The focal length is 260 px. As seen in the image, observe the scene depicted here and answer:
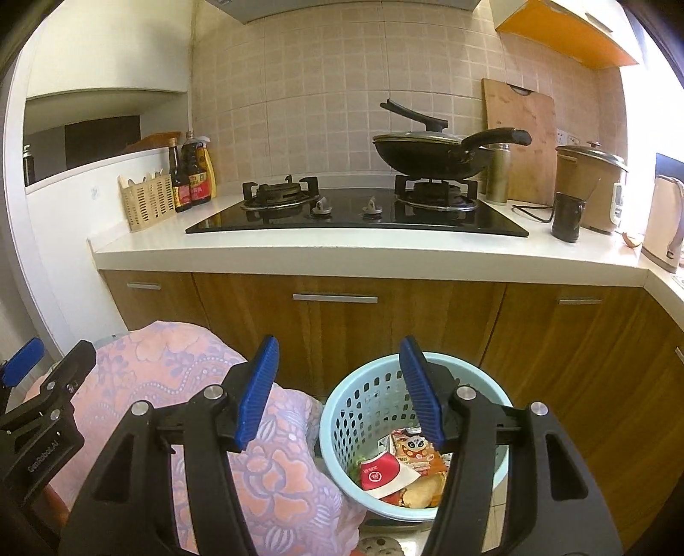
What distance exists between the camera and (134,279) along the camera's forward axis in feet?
1.67

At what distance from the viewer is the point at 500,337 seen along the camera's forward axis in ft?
1.43

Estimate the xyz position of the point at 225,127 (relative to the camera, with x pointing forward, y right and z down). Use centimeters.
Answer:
(84.2, -45.5, -59.7)

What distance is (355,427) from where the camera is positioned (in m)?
0.40

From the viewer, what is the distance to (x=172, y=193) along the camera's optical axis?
28.41 inches

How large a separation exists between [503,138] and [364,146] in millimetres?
614

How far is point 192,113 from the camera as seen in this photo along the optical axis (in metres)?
0.81

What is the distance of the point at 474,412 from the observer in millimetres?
64

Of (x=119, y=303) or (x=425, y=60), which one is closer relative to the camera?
(x=119, y=303)

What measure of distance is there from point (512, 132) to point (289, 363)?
592mm

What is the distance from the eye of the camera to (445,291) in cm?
40.6

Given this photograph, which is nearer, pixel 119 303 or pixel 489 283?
pixel 489 283

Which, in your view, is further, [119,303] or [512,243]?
[119,303]

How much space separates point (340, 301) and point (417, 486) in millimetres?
378

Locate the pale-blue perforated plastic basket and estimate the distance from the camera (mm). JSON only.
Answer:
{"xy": [364, 397], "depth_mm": 396}

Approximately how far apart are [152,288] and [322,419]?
48.9 centimetres

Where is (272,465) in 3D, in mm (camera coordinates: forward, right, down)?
(200, -66, 179)

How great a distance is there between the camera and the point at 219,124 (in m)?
0.84
